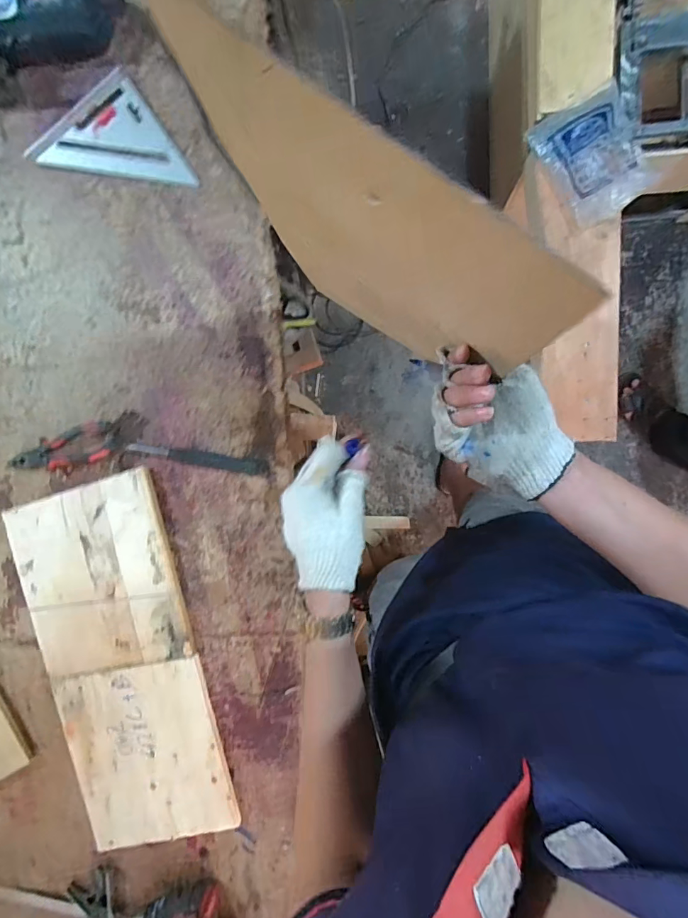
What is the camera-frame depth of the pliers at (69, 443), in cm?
66.1
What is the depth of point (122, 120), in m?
0.60
